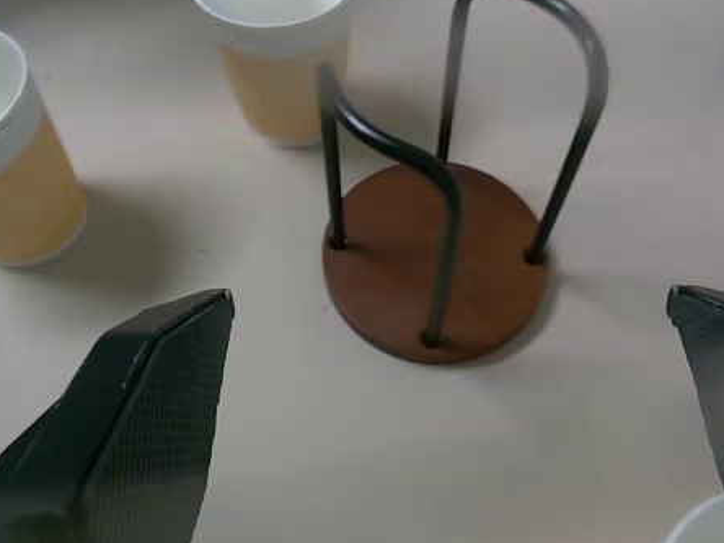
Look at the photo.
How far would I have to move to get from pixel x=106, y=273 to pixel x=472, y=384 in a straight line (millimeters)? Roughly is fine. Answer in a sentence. Going straight from pixel x=106, y=273 to pixel x=472, y=384 covers 173 millimeters.
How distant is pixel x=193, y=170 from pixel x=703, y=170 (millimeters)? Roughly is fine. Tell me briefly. Straight-line distance, pixel x=703, y=170 to pixel x=193, y=170: 266 millimeters.
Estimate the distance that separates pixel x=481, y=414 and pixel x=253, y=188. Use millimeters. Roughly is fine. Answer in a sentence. Between pixel x=481, y=414 and pixel x=253, y=188, the distance is 155 millimeters.
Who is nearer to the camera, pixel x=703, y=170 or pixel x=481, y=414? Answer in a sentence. Weighing pixel x=703, y=170 against pixel x=481, y=414 for camera distance, the nearer is pixel x=481, y=414.
